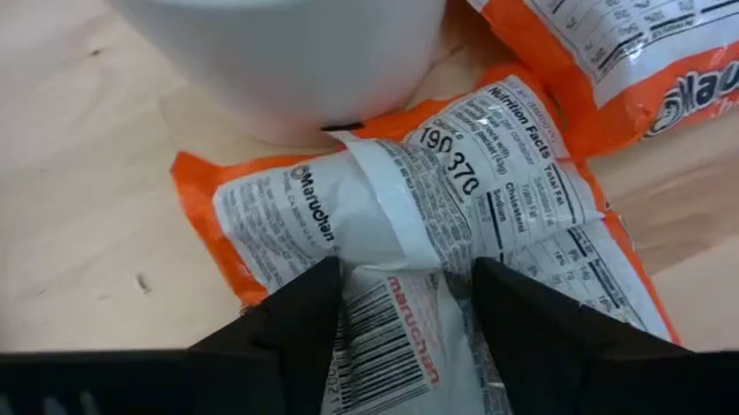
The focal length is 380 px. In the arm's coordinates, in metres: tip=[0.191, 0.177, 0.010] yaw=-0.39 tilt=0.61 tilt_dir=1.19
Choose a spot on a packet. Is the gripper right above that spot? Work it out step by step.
Packet: pixel (462, 208)
Spot straight below the gripper: (407, 276)
Gap right in the picture: about 0.014 m
Gap up in the picture: about 0.016 m
Picture right, in the arm's axes = (cos(yaw), sin(yaw)) = (cos(-0.39), sin(-0.39)) = (0.925, -0.380)
Picture up, in the arm's axes = (-sin(yaw), cos(yaw)) = (0.380, 0.925)
Move = gap right * picture right + gap up * picture up = 0.014 * (0.925, -0.380) + 0.016 * (0.380, 0.925) = (0.019, 0.009) m
Goal = tip + move = (0.191, 0.177) + (0.019, 0.009) = (0.210, 0.186) m
Length of the move = sqrt(0.019^2 + 0.009^2) = 0.021 m
Lined up (within 0.02 m)? 0.021 >= 0.02, so no
